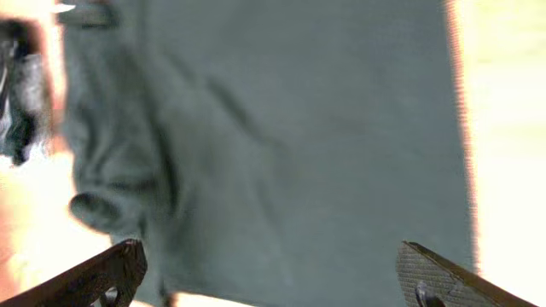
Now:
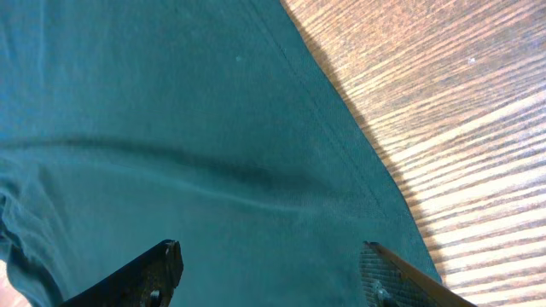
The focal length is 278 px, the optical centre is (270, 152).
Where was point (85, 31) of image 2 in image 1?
[256, 57]
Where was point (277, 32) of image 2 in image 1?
[444, 154]
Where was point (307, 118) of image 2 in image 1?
[438, 217]
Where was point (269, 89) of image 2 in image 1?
[417, 185]
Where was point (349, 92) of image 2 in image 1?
[478, 215]
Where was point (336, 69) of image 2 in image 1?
[476, 198]
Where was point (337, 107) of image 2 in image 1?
[464, 220]
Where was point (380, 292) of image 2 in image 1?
on the gripper
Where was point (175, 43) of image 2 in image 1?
[348, 114]
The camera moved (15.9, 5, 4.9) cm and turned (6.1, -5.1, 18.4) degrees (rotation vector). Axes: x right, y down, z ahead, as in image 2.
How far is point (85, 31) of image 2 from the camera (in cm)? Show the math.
In image 1: (256, 57)
Lens distortion: small
Corrected for the turn = (256, 57) rotated by (-6.1, 5.1, -18.4) degrees = (257, 94)
Parallax in x = 257 − 85 = 172 px
Pixels from centre = 257 − 270 = -13 px
Depth = (focal length × move right − pixels from centre × move ahead) ÷ parallax = (278 × 15.9 − (-13) × 4.9) ÷ 172 = (4420.2 − (-63.7)) ÷ 172 = 4483.9 ÷ 172 = 26.1 cm
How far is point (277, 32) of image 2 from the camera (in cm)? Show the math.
In image 1: (444, 154)
Lens distortion: small
Corrected for the turn = (444, 154) rotated by (-6.1, 5.1, -18.4) degrees = (475, 122)
Parallax in x = 475 − 277 = 198 px
Pixels from centre = 475 − 270 = 205 px
Depth = (focal length × move right − pixels from centre × move ahead) ÷ parallax = (278 × 15.9 − 205 × 4.9) ÷ 198 = (4420.2 − 1004.5) ÷ 198 = 3415.7 ÷ 198 = 17.3 cm
